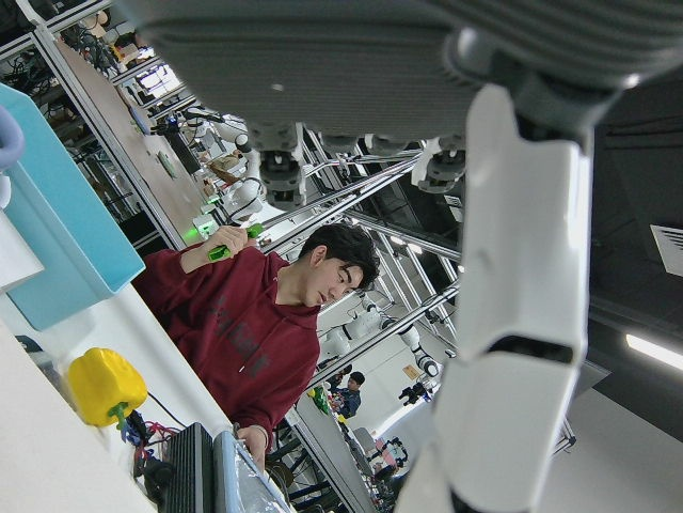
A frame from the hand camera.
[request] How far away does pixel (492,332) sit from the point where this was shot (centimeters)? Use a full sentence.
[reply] The photo places pixel (492,332) at a depth of 8.3 centimetres.
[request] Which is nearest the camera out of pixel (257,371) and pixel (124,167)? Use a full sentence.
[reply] In the comparison between pixel (257,371) and pixel (124,167), the closer to the camera is pixel (257,371).
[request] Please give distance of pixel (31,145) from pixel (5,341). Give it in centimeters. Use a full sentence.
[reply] The vector from pixel (31,145) to pixel (5,341) has a length of 47.5 centimetres.
